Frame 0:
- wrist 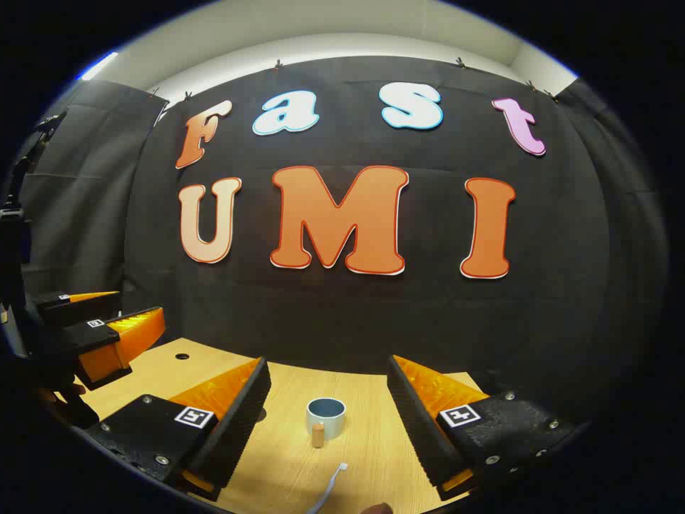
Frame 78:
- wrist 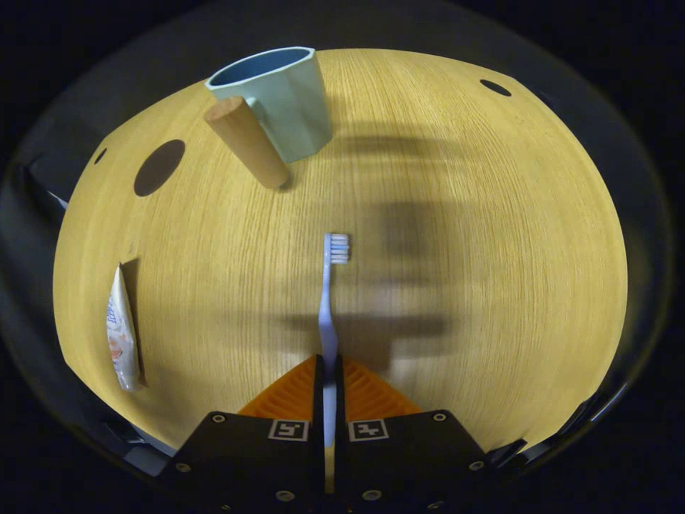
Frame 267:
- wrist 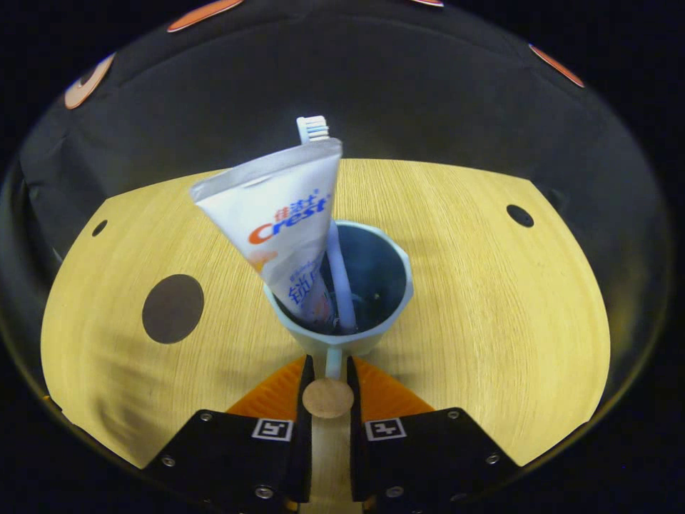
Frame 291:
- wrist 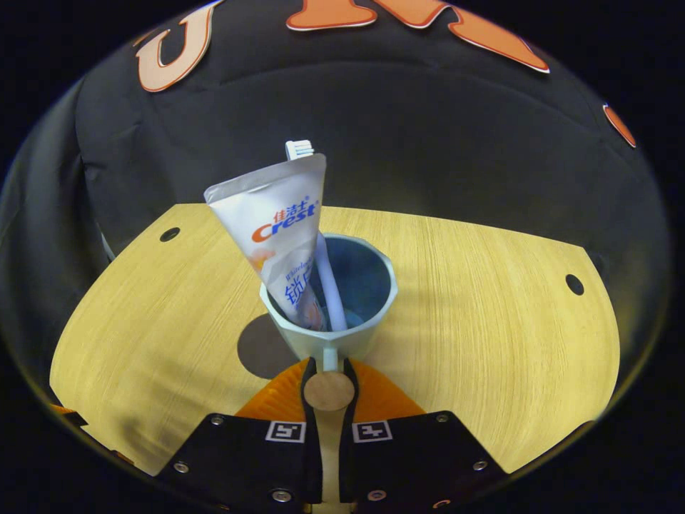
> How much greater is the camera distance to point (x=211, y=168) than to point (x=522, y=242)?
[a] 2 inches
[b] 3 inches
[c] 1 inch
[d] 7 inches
[b]
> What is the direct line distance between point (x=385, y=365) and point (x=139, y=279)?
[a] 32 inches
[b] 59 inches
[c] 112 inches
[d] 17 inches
[d]
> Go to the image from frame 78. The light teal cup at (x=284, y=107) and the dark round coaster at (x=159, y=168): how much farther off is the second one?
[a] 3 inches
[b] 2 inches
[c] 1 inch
[a]
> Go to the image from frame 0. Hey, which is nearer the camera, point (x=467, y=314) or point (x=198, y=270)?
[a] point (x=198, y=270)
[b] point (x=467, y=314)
[b]
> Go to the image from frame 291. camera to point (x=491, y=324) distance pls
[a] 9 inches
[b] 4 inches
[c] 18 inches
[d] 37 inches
[a]
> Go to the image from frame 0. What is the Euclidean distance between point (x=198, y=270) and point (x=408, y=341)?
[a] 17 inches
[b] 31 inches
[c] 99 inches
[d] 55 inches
[b]
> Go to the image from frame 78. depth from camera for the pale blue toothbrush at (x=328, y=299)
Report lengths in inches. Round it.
5 inches
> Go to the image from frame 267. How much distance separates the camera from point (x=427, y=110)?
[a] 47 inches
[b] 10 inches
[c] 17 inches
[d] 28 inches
[b]
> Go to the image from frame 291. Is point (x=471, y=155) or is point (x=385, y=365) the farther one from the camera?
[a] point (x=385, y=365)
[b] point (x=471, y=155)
[b]
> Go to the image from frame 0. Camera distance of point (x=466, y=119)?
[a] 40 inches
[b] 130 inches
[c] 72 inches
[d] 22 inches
[d]
